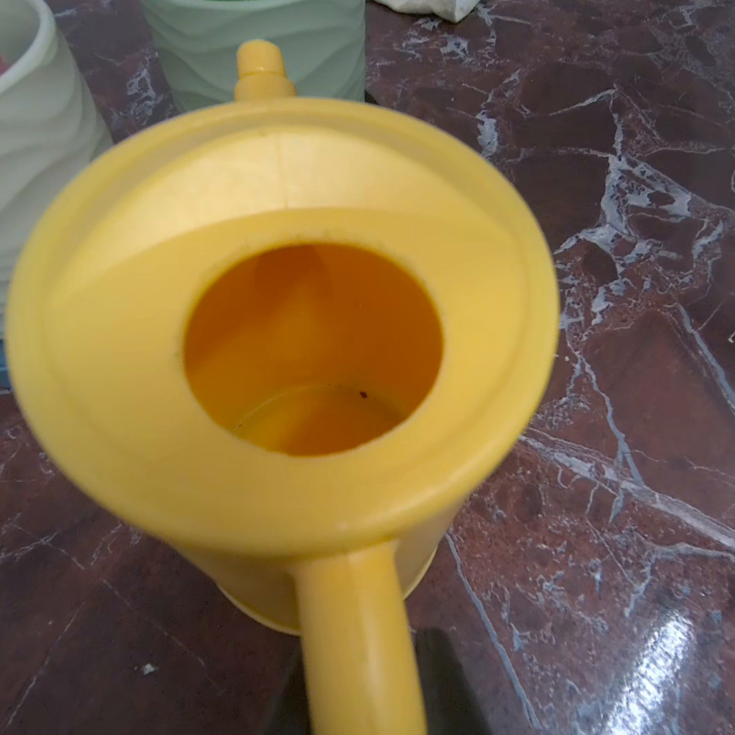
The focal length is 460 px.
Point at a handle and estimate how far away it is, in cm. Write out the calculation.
Location: (360, 669)
Endpoints: (306, 687), (417, 670)
Apparent size = √((417 − 306)² + (687 − 670)²) = 112 px
True size ≈ 1.4 cm
Depth = focal length × true size ÷ apparent size = 460 × 1.4 ÷ 112 = 5.8 cm
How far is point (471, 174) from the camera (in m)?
0.089
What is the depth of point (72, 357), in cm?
6.9
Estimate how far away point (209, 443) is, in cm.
6.4
